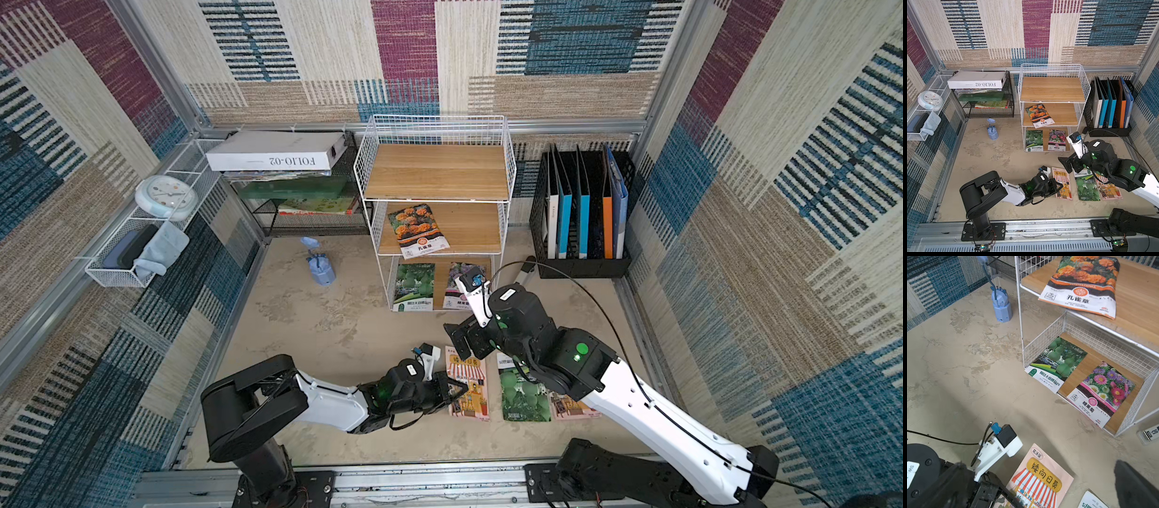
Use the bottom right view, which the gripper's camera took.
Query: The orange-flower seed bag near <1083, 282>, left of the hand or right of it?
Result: Right.
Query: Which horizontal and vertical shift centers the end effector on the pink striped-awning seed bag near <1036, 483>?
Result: Left: 0.9 centimetres, then down: 22.9 centimetres.
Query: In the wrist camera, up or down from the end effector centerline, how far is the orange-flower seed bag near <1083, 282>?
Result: Up: 11.0 centimetres.
